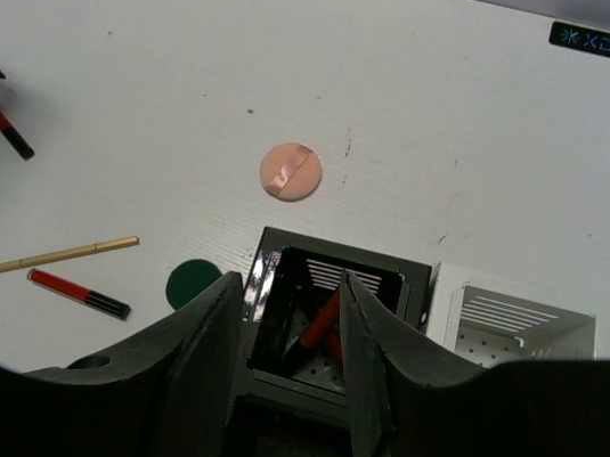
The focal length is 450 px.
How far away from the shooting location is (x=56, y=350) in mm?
397

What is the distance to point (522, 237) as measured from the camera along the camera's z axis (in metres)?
0.403

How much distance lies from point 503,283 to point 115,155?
388mm

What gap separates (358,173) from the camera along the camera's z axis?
43.7cm

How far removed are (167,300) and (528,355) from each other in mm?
305

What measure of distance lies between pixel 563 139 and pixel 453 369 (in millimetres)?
445

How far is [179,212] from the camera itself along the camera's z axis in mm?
436

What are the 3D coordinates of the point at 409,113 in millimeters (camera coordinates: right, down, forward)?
(108, -118, 457)

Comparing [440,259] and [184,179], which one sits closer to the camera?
[440,259]

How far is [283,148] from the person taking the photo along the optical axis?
1.446ft

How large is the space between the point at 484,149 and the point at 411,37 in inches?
6.12

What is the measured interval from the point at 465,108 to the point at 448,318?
276 mm

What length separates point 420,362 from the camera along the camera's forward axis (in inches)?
2.99

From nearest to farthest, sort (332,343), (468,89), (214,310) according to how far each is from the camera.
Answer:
(214,310), (332,343), (468,89)

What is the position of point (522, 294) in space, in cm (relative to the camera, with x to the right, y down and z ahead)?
(12.7, 3.9, 25.8)

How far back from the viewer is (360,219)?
42.0 cm

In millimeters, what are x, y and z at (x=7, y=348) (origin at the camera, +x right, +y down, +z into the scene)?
(-269, 108, 400)

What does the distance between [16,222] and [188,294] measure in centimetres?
20.0

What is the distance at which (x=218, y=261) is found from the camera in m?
0.416

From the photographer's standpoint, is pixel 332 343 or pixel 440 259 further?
pixel 440 259

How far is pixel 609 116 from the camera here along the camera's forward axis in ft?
1.446

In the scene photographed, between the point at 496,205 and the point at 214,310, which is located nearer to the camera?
the point at 214,310

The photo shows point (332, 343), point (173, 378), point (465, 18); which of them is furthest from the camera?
point (465, 18)
